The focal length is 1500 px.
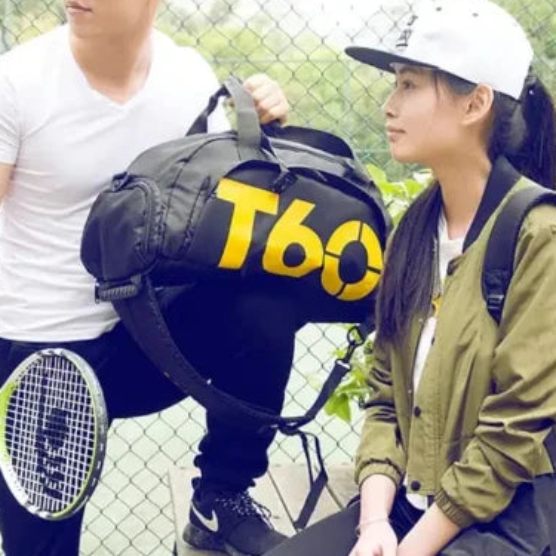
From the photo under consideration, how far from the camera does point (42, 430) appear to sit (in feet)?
9.87

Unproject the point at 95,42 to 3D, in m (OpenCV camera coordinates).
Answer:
(-0.38, -0.49, 3.21)

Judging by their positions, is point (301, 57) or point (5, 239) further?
point (301, 57)

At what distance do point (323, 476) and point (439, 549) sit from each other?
0.60 meters

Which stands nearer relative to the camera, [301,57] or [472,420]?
[472,420]

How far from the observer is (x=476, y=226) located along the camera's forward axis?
2897 mm

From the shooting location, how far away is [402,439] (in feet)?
9.78

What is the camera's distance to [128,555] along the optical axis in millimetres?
5783

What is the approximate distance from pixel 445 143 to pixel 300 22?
1860 mm

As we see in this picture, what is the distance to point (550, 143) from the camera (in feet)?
9.87

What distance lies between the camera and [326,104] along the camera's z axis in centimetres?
560

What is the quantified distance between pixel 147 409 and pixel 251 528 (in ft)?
1.22

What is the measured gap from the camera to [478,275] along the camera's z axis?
281 cm

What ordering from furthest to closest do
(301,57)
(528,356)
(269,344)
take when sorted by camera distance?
(301,57)
(269,344)
(528,356)

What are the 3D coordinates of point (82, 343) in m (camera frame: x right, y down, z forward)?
(-0.42, 0.14, 3.27)

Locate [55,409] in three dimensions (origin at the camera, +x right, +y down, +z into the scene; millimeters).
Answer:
(-441, 262, 2987)

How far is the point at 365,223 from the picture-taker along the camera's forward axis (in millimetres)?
3219

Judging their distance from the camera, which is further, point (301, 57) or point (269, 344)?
point (301, 57)

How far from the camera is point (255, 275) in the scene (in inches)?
124

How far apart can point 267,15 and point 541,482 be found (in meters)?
2.36

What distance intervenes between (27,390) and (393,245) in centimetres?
80

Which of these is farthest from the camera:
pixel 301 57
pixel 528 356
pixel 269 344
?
pixel 301 57

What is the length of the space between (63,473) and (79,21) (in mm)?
943
